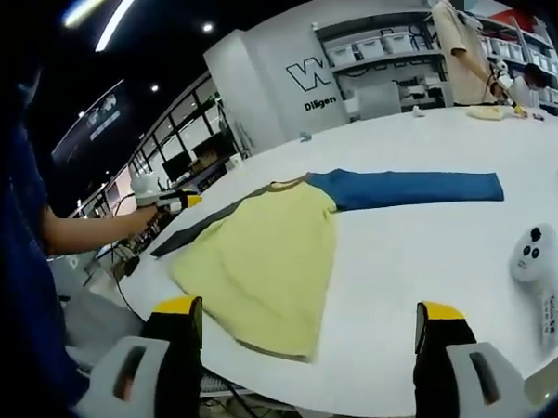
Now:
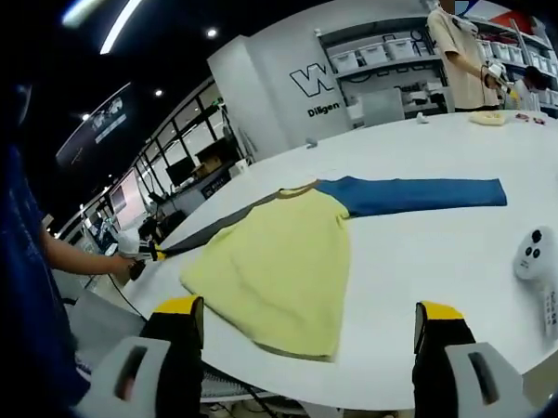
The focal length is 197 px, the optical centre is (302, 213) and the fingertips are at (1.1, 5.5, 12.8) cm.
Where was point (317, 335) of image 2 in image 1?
[296, 333]
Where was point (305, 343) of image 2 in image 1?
[285, 341]
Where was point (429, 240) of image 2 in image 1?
[420, 235]
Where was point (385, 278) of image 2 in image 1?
[372, 274]
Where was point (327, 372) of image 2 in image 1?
[305, 372]
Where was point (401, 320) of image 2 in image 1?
[389, 318]
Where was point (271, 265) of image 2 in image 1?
[256, 259]
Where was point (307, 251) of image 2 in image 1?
[293, 245]
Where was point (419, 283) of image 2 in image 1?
[409, 282]
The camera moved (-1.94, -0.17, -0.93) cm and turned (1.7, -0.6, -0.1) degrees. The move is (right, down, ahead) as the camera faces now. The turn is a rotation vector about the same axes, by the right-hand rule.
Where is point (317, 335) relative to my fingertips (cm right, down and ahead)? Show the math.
Same point in image 1: (296, 333)
Lens distortion: too large to triangulate
Estimated depth ~ 17.9 cm
Right of the camera ~ 1.5 cm
Down from the camera ~ 12.8 cm
Offset = (right, down, depth) - fingertips = (1.5, 12.8, 17.9) - (1.1, 5.5, 12.8) = (0.4, 7.3, 5.1) cm
Is that point where the fingertips would close? no
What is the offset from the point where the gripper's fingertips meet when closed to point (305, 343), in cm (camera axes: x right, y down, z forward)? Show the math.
Same point in image 1: (285, 341)
Lens distortion: too large to triangulate
Estimated depth ~ 17.5 cm
Right of the camera ~ 0.3 cm
Down from the camera ~ 13.7 cm
Offset = (right, down, depth) - fingertips = (0.3, 13.7, 17.5) - (1.1, 5.5, 12.8) = (-0.8, 8.2, 4.7) cm
Is that point where the fingertips would close? no
